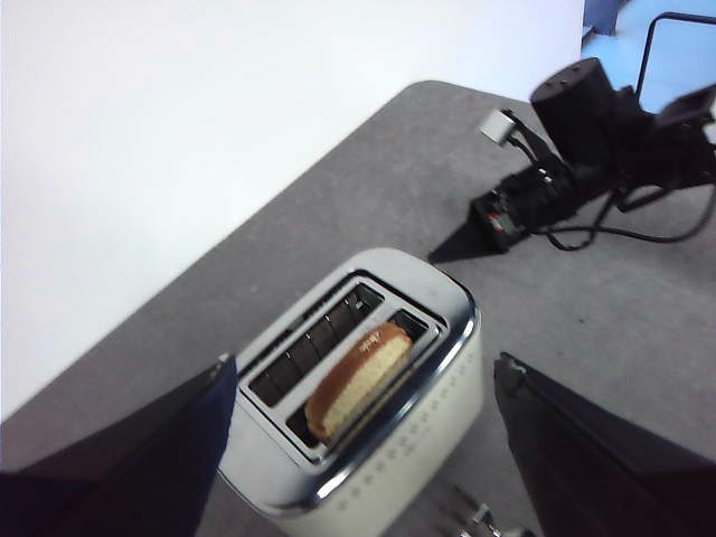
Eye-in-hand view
Q1. i need the depth for the bread at pixel (358, 380)
(Unit: inches)
A1. 14.9 inches.

Q2. The point at (38, 262) to the bread at pixel (358, 380), how far? (Unit: inches)
A2. 19.4 inches.

Q3. what depth is the point at (658, 441) at
(Unit: inches)
A3. 3.4 inches.

Q4. Tell me the distance from the camera to the point at (170, 386). (Unit: inches)
A4. 26.5 inches.

Q5. Can you tell how far the point at (297, 458) is from the camera? (Unit: inches)
A5. 15.1 inches.

Q6. If you measured from the camera, how much farther would the point at (307, 187) be than the point at (215, 406)? (Unit: inches)
A6. 30.4 inches.

Q7. Find the distance between the point at (38, 262) and the camera. (Unit: inches)
A7. 25.3 inches.

Q8. What depth does the camera see the point at (552, 63) at? (Unit: inches)
A8. 55.8 inches.

